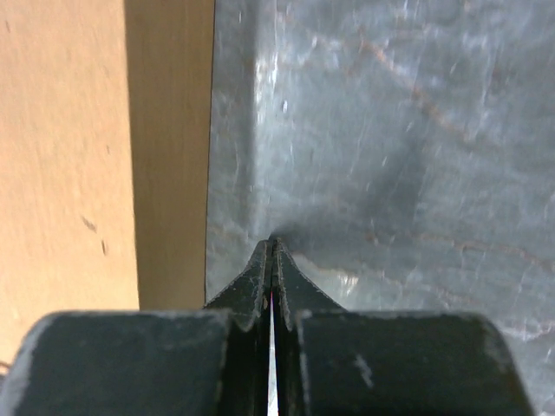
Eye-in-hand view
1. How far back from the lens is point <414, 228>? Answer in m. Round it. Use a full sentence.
Measured from the camera, point <414, 228> is 0.13 m away.
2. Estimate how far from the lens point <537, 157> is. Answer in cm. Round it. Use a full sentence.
The distance between the lens and point <537, 157> is 11 cm.
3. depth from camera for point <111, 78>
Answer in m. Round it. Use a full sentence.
The depth of point <111, 78> is 0.09 m.
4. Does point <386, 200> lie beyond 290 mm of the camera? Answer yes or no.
No
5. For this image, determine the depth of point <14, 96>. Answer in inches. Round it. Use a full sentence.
The camera is separated from point <14, 96> by 4 in.
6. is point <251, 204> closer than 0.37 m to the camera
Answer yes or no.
Yes
